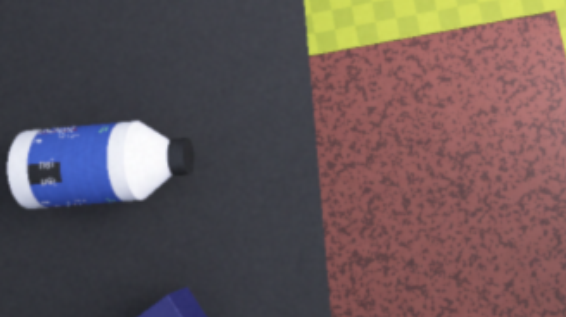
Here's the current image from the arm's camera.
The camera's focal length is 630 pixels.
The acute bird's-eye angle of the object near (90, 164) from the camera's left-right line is 4 deg.
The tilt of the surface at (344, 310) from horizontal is 0 deg.
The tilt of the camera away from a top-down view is 10 deg.
